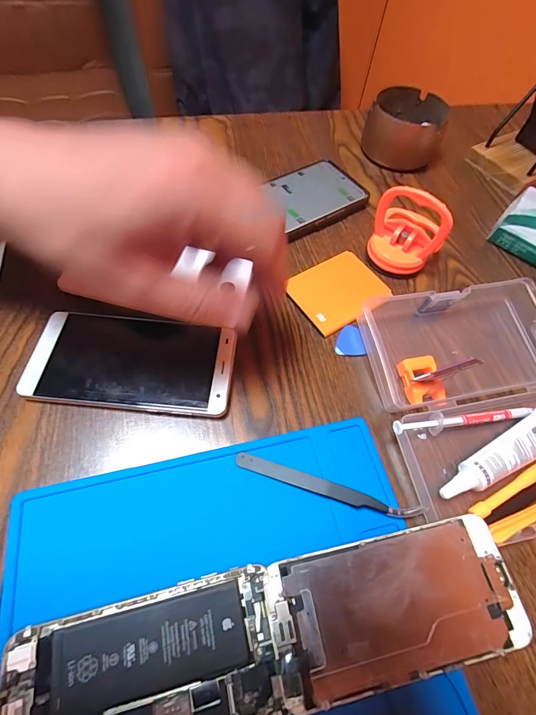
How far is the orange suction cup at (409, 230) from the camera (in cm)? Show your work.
Opposite edges: (426, 191), (386, 272)
True size across the view ≈ 8.0 cm
Apparent size = √((426 − 386)² + (272 − 191)²) = 90 px
Focal length ≈ 340 px
Distance from the camera = focal length × true size / apparent size = 340 × 8.0 / 90 = 30.2 cm
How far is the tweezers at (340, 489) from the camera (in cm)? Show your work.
Opposite edges: (235, 460), (417, 516)
True size across the view ≈ 12.1 cm
Apparent size = √((417 − 235)² + (516 − 460)²) = 190 px
Distance from the camera = focal length × true size / apparent size = 340 × 12.1 / 190 = 21.7 cm
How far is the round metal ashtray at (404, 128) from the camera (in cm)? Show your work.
Opposite edges: (416, 87), (389, 170)
True size across the view ≈ 10.2 cm
Apparent size = √((416 − 389)² + (170 − 87)²) = 87 px
Distance from the camera = focal length × true size / apparent size = 340 × 10.2 / 87 = 39.9 cm
